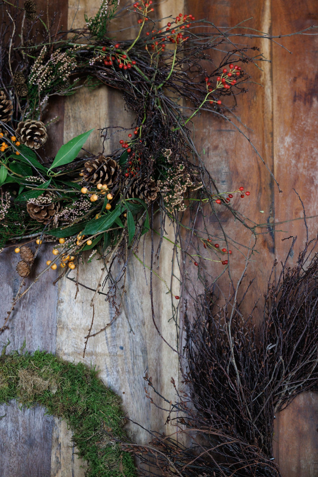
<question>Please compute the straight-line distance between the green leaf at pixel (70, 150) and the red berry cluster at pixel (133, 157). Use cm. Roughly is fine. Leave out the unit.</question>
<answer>10</answer>
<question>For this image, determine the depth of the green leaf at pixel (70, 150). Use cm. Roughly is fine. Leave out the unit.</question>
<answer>62</answer>
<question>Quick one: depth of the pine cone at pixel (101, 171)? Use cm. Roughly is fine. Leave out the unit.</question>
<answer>61</answer>
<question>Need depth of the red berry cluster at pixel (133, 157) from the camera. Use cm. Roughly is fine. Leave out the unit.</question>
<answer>62</answer>
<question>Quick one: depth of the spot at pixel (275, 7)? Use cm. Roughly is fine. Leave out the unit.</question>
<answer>71</answer>
